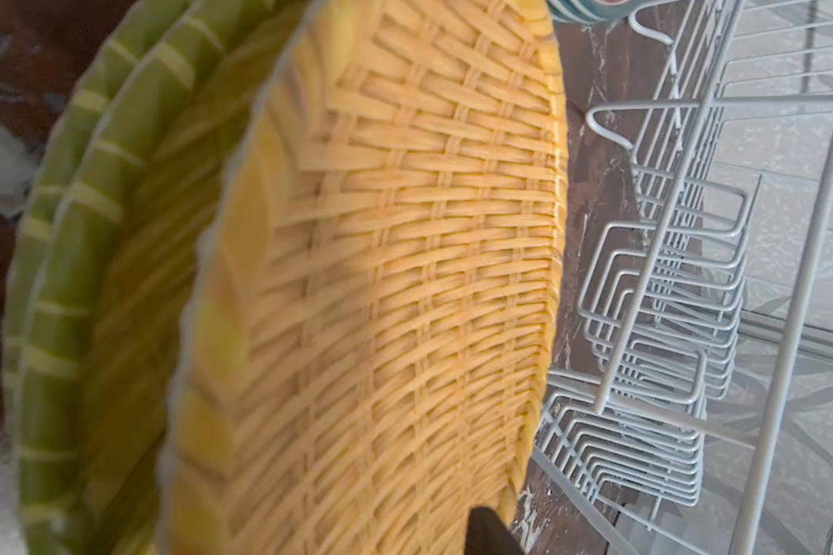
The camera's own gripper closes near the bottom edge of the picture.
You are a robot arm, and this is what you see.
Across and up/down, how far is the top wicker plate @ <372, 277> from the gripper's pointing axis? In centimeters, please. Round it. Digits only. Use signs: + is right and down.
[1, -3]
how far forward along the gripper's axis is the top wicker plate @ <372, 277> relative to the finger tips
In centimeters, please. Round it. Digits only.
4
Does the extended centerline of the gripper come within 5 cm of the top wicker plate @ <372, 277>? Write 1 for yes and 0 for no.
1
